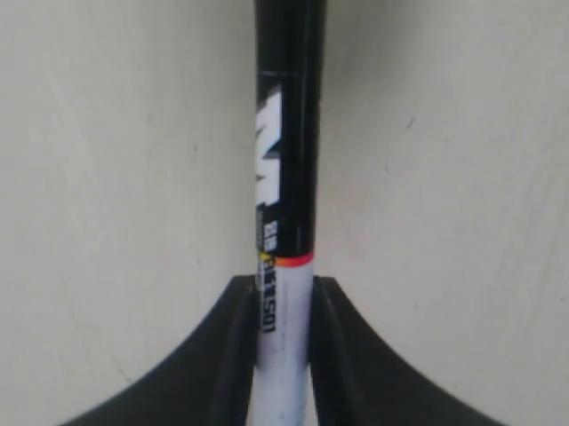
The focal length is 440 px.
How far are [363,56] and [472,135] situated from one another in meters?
0.04

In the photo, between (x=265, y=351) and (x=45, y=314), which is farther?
(x=45, y=314)

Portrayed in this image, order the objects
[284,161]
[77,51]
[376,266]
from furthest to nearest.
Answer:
[376,266] > [77,51] > [284,161]

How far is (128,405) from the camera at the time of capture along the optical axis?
0.06m

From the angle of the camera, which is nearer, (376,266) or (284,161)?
(284,161)

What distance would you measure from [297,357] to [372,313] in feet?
0.23

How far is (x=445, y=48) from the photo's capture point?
0.434 ft

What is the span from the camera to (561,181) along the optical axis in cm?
14.5

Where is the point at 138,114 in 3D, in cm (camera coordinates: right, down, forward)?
(-4.7, -2.6, 14.3)

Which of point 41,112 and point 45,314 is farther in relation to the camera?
point 45,314

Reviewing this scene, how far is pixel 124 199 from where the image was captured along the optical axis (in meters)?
0.15

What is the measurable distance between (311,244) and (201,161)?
63 mm

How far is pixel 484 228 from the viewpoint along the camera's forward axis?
152 millimetres

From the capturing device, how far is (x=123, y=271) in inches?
6.45

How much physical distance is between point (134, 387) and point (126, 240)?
0.325ft

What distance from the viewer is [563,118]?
0.14 meters

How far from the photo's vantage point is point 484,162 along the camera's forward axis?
0.14 metres

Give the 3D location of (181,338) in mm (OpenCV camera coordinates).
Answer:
(-40, 57, 173)

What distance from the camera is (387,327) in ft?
0.55

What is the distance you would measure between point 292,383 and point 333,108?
0.268 feet

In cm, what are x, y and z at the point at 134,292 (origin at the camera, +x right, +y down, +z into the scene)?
(-5.6, 3.8, 16.7)

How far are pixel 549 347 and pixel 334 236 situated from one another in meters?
0.09

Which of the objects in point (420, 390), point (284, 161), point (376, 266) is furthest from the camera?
point (376, 266)
